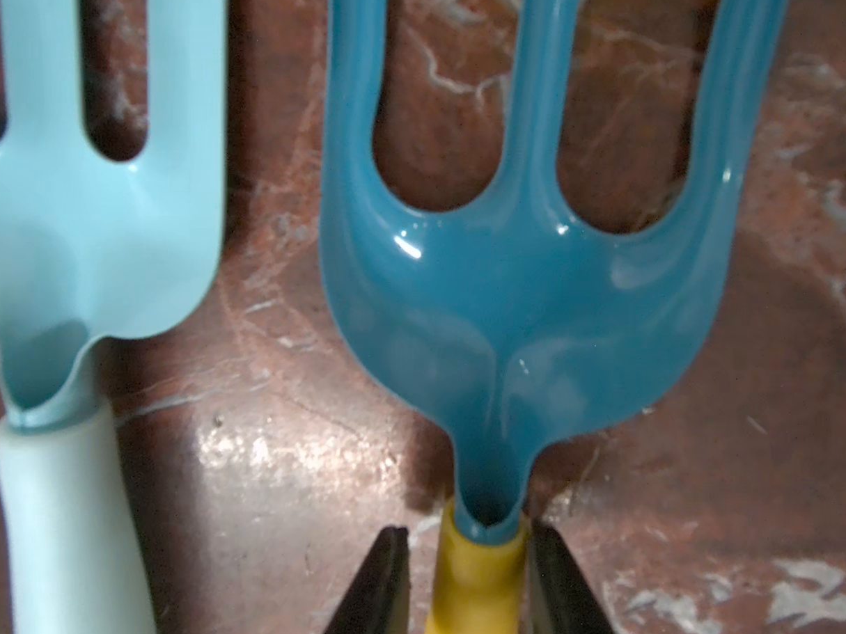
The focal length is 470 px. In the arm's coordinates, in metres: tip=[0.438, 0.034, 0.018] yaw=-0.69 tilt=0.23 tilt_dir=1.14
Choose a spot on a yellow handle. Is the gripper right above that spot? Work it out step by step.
Yellow handle: pixel (468, 633)
Where the gripper would land: (467, 546)
Error right in the image ≈ 0.001 m
Error up in the image ≈ -0.014 m
Image right, in the arm's axes = (cos(yaw), sin(yaw)) = (cos(-0.69), sin(-0.69)) = (0.771, -0.637)
Image up, in the arm's axes = (-sin(yaw), cos(yaw)) = (0.637, 0.771)
Move = error right × image right + error up × image up = 0.001 × (0.771, -0.637) + (-0.014) × (0.637, 0.771) = (-0.008, -0.011) m
Target = tip + move = (0.438, 0.034) + (-0.008, -0.011) = (0.430, 0.023) m
Length of the move = √((-0.008)² + (-0.011)²) = 0.014 m
Lined up (within 0.02 m)? 0.014 < 0.02, so yes
